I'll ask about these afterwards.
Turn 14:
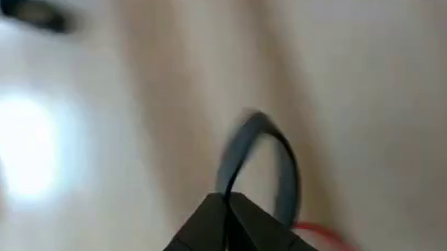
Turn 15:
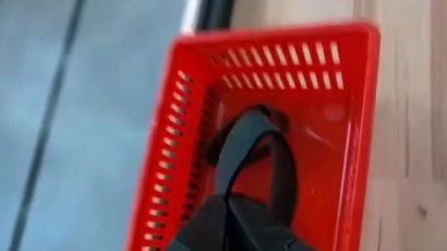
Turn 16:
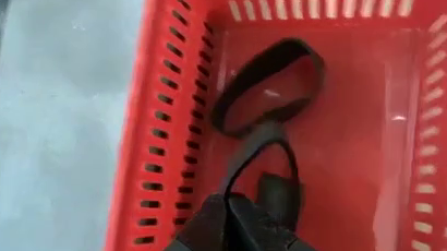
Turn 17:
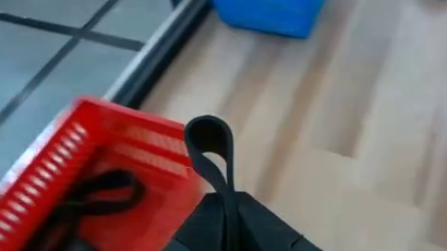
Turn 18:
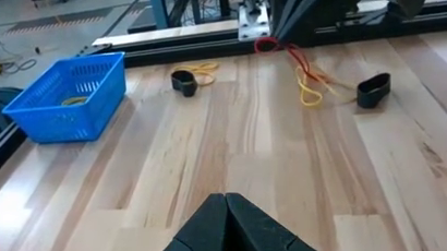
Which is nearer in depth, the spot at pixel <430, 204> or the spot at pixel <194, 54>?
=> the spot at pixel <430, 204>
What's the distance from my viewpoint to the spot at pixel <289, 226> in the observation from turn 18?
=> 278 millimeters
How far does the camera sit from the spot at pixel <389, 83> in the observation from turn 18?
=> 412 millimeters
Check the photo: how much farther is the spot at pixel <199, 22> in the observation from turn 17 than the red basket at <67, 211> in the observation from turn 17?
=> 146 millimeters
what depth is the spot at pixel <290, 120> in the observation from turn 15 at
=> 221 millimeters
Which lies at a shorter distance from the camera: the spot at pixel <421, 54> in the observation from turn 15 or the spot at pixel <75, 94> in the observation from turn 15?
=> the spot at pixel <421, 54> in the observation from turn 15
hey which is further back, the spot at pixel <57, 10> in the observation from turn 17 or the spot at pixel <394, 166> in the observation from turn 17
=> the spot at pixel <57, 10> in the observation from turn 17
